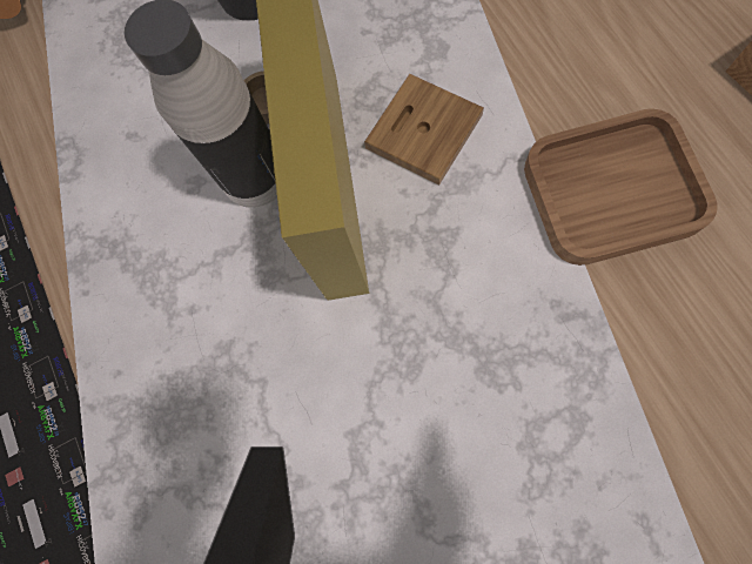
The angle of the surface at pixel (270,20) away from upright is 90 deg.
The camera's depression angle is 74 deg.
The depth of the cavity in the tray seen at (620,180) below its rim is 1cm.
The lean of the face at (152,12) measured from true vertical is 90 deg.
